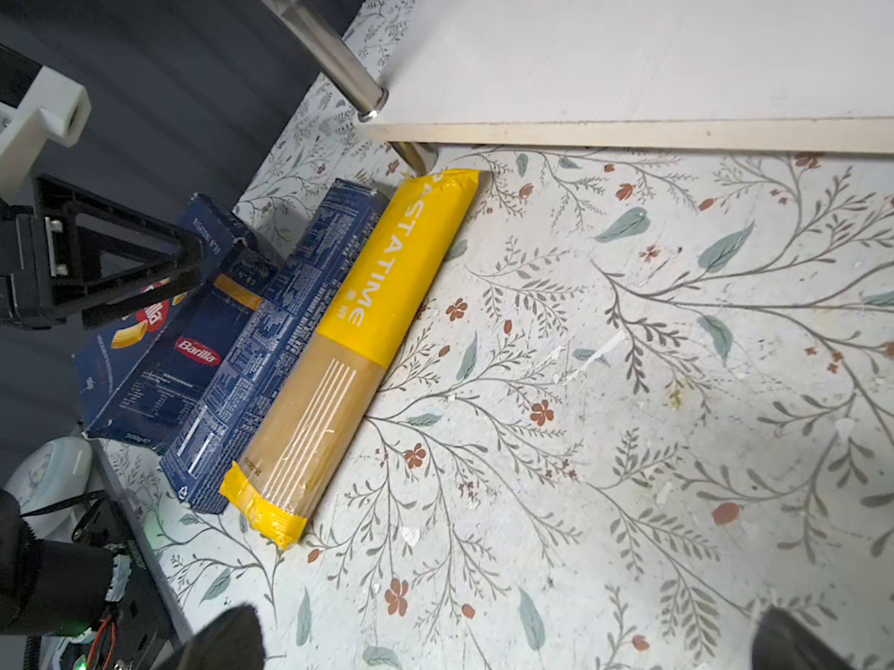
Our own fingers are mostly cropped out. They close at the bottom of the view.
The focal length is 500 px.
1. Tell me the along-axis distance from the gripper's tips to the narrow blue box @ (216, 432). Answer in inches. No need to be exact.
Approx. 10 inches.
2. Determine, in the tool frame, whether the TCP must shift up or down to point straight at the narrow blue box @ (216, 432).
You'd move down.
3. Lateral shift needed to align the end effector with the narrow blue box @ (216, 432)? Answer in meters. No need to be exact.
Approximately 0.23 meters to the left.
